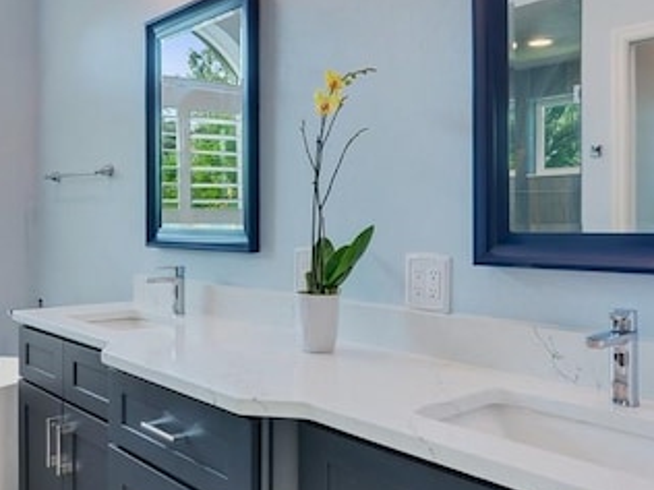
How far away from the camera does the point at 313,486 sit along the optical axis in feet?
3.80

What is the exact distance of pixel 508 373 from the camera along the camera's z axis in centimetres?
140

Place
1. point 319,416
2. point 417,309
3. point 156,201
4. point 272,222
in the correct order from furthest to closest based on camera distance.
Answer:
point 156,201, point 272,222, point 417,309, point 319,416

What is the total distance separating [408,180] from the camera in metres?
1.60

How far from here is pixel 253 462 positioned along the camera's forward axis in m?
1.19

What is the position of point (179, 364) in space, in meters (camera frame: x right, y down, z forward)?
(-0.31, 0.25, 1.36)

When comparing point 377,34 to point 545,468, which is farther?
point 377,34

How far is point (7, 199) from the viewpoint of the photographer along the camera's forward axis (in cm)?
312

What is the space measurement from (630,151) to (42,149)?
2.75 m

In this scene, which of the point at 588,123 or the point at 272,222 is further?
the point at 272,222

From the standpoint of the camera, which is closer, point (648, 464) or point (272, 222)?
point (648, 464)

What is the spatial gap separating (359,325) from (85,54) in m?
1.92

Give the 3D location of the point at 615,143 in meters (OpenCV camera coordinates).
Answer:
(0.52, -0.19, 1.29)

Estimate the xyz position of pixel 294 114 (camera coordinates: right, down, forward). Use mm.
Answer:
(-96, -369, 1856)

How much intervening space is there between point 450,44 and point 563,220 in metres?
0.46

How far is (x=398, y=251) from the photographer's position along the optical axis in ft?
5.33

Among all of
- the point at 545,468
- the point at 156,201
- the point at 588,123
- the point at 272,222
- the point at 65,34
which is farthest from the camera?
the point at 65,34

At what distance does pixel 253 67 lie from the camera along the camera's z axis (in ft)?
6.37

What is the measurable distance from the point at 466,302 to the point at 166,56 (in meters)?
1.43

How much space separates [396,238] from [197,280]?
845mm

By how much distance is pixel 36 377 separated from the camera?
207 cm

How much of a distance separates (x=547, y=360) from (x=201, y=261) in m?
1.20

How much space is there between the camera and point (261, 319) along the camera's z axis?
1.97 metres
